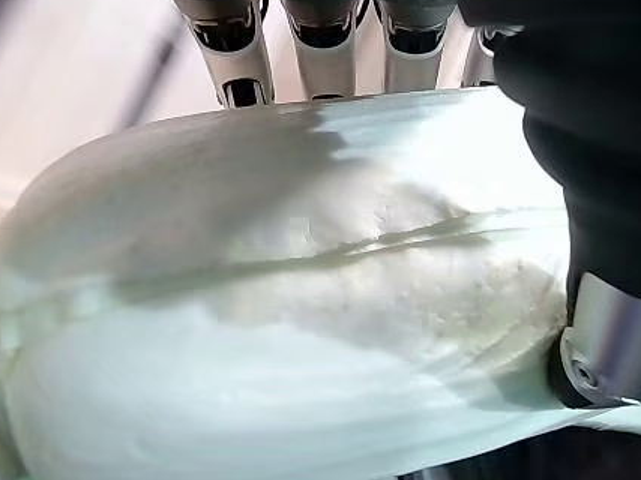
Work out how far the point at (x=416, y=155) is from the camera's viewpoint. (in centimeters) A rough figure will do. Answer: around 11 cm
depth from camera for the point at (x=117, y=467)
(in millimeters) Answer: around 101 mm
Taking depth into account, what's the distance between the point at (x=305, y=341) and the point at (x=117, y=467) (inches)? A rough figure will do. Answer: around 2 in
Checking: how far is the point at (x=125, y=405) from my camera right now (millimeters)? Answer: around 96 mm
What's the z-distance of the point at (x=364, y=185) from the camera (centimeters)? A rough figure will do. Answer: around 10 cm
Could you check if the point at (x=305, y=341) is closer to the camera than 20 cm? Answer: yes
